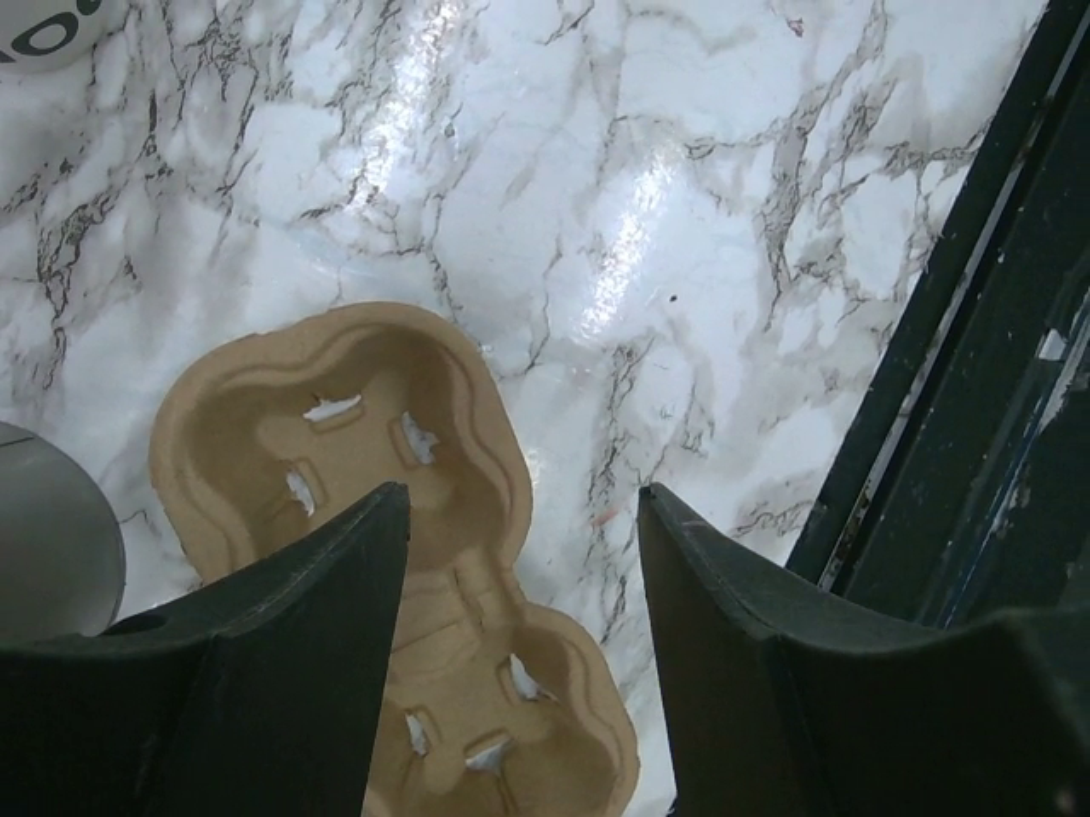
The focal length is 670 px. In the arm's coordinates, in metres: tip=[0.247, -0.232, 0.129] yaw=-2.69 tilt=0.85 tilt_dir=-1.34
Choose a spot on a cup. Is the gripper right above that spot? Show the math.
Cup: pixel (43, 33)
Spot straight below the gripper: (475, 463)
Error right in the picture ≈ -0.124 m
Error up in the picture ≈ 0.128 m
Picture right, in the arm's axes = (cos(yaw), sin(yaw)) = (cos(-2.69), sin(-2.69)) = (-0.900, -0.436)
Picture up, in the arm's axes = (-sin(yaw), cos(yaw)) = (0.436, -0.900)
Move = error right × picture right + error up × picture up = -0.124 × (-0.900, -0.436) + 0.128 × (0.436, -0.900) = (0.167, -0.061) m
Target = tip + move = (0.247, -0.232) + (0.167, -0.061) = (0.414, -0.293) m
Distance to move = √(0.167² + (-0.061)²) = 0.178 m
Lined up (within 0.02 m)? 0.178 ≥ 0.02, so no
